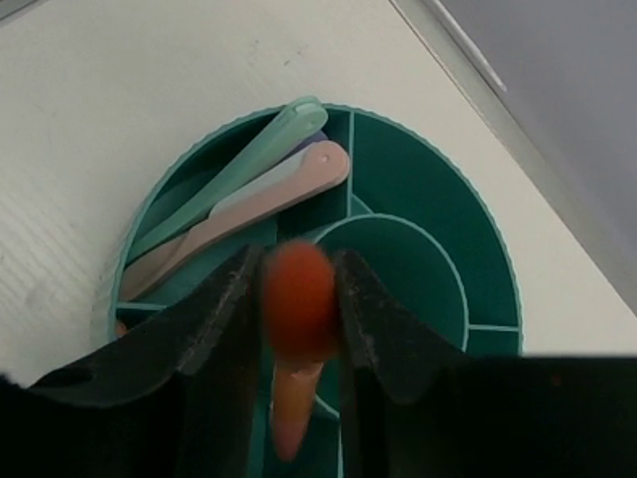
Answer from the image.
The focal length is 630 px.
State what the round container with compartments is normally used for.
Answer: It is normally used for storing and sorting small items.
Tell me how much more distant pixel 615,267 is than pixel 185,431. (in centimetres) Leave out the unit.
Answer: 33.8
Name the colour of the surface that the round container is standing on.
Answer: The surface is off-white.
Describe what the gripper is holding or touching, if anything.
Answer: An orange-red, stick-like object
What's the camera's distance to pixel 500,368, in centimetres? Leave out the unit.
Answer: 3.4
